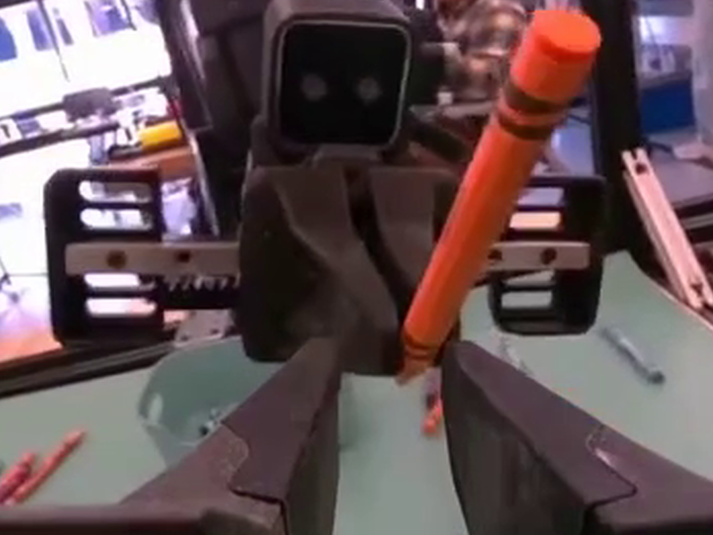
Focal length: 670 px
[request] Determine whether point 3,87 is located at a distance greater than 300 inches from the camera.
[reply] no
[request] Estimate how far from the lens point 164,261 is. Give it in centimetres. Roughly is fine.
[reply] Maybe 21 centimetres.
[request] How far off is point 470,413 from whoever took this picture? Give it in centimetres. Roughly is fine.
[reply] I'd say 9 centimetres.
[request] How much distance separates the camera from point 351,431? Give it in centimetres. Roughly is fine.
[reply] It's roughly 50 centimetres from the lens.
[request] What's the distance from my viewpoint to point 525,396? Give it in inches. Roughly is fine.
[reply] Roughly 3 inches.
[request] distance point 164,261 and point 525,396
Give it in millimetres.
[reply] roughly 152 millimetres
